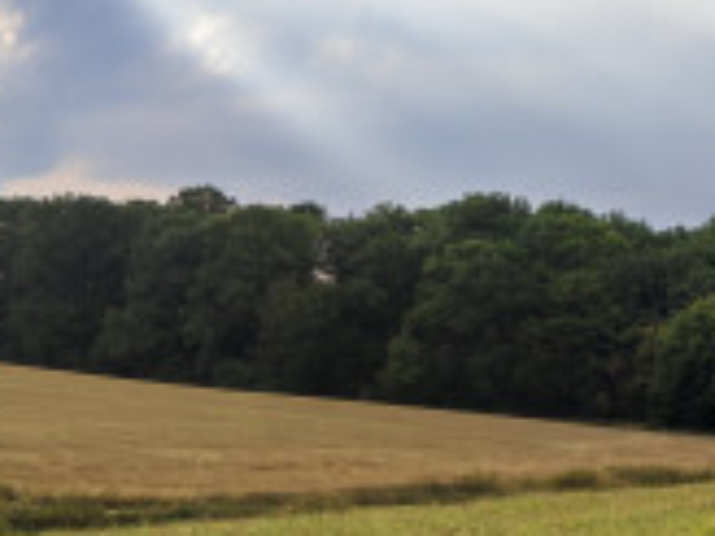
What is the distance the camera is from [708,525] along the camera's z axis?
18368 mm

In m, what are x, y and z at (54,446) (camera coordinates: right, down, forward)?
(-7.90, 4.61, 64.78)

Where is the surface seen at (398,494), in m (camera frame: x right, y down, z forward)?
(0.88, 5.22, 58.11)

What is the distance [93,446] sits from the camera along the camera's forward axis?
214ft

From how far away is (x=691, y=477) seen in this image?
63.5m

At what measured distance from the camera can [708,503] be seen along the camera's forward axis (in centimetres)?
2767

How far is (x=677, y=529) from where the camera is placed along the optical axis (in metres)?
17.9

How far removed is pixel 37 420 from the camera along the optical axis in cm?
7192

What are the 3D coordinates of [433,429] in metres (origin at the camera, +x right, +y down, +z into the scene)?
(2.18, 4.82, 75.56)

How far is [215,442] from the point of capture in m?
67.7

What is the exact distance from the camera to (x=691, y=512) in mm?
23334

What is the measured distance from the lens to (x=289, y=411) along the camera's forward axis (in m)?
79.5
